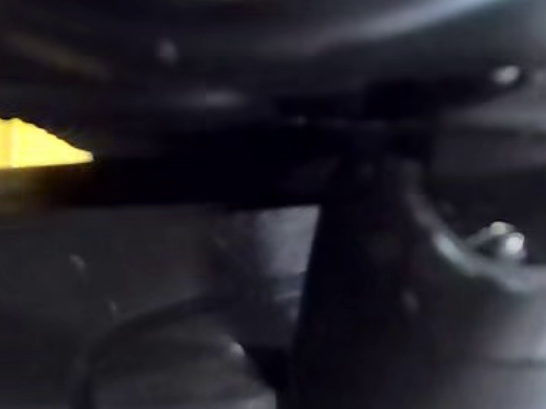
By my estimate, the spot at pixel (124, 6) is 0.045 m from the camera.
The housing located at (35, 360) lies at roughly 0.085 m from the camera.
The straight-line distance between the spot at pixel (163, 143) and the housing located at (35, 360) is 0.057 m.
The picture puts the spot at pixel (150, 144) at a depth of 0.070 m.
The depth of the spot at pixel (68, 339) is 0.085 m.
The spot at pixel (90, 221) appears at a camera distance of 0.076 m.
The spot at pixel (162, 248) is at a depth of 0.083 m.
